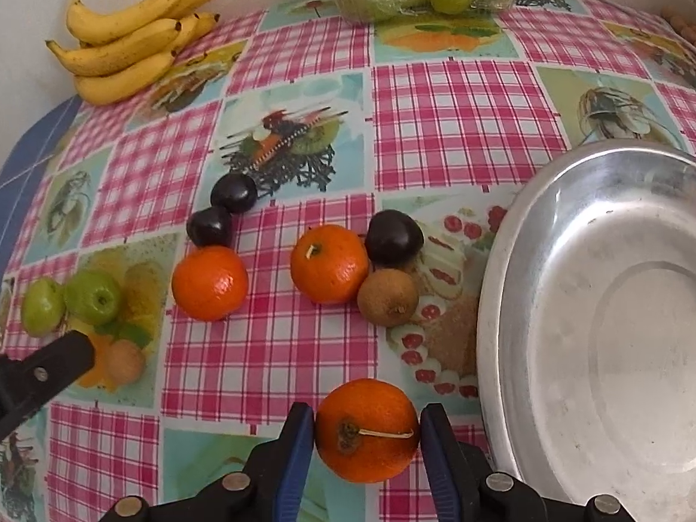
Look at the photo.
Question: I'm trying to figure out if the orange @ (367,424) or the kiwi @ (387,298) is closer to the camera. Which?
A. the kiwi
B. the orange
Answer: B

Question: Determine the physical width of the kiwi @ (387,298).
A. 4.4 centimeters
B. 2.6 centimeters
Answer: B

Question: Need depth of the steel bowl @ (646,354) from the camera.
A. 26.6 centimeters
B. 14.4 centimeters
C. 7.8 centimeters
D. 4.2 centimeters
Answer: B

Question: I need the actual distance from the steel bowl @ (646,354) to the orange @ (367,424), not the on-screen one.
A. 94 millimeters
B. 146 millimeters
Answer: B

